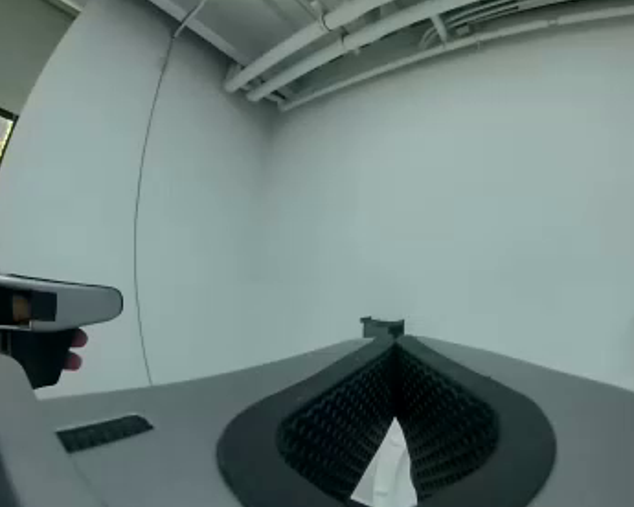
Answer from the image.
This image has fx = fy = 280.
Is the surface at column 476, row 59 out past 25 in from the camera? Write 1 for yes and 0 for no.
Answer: 1
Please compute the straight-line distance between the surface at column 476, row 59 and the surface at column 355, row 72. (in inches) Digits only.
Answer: 34.3
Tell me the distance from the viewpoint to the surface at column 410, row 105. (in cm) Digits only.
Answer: 130.0
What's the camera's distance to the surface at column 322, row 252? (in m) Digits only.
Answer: 1.589
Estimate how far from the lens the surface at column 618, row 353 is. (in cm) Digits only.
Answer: 59.7
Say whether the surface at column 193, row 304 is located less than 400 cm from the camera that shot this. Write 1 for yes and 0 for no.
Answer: 1
